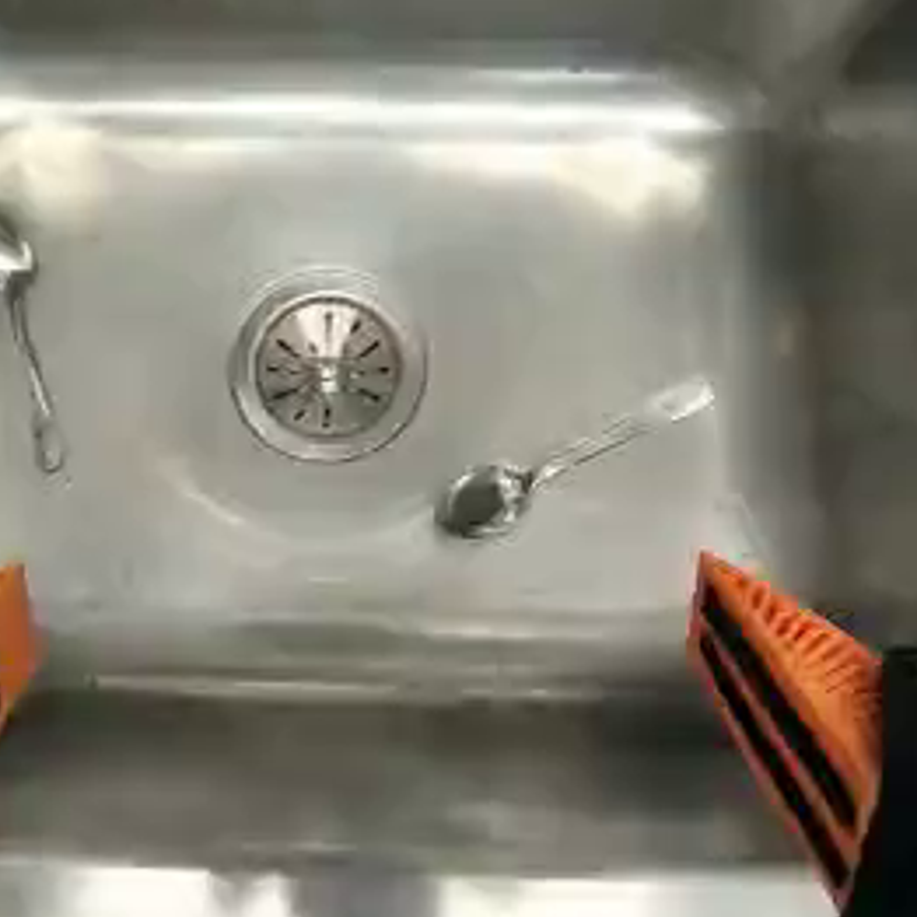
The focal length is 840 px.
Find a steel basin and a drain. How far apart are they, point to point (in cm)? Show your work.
Steel basin: at (628, 15), depth ≈ 45.7 cm
Drain: at (327, 376), depth ≈ 48.4 cm
Gap across the image ≈ 25.7 cm
Depth gap = 48.4 - 45.7 = 2.7 cm
Straight-line distance = √(gap across the image² + depth gap²) = √(25.7² + 2.7²) = 25.8 cm
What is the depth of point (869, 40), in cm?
39.0
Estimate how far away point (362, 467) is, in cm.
46.9
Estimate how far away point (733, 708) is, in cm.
16.1
